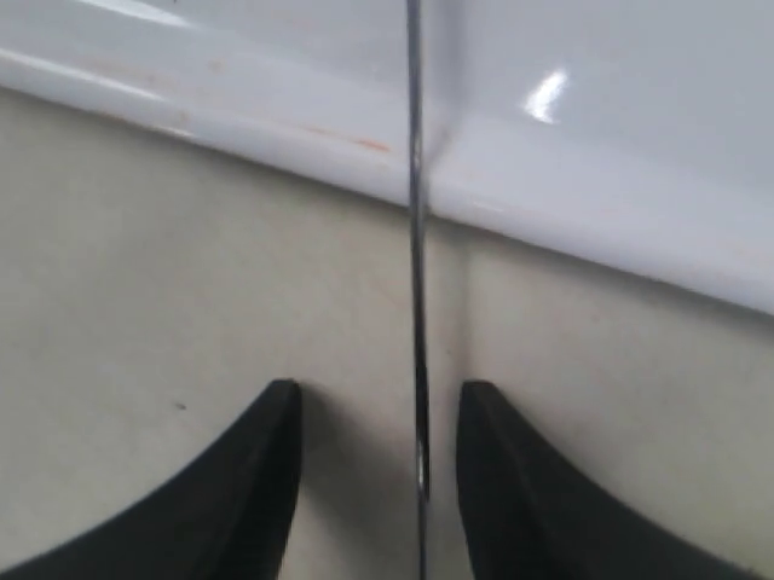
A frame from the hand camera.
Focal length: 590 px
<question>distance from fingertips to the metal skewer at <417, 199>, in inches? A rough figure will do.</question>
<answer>Roughly 2 inches</answer>
